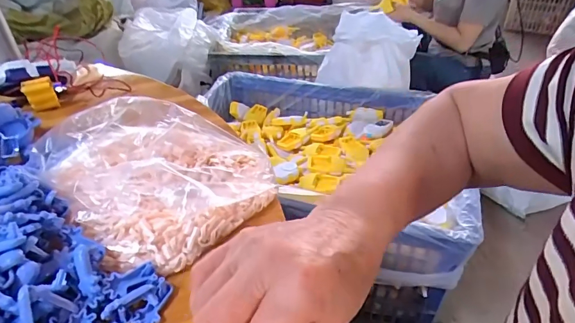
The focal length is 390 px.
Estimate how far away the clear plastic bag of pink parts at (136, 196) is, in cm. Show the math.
Endpoints: (104, 266), (258, 149)
Real span ≈ 19.1 cm
Apparent span = √((258 − 104)² + (266 − 149)²) = 193 px
Distance from the camera = focal length × real span / apparent span = 390 × 19.1 / 193 = 38.6 cm
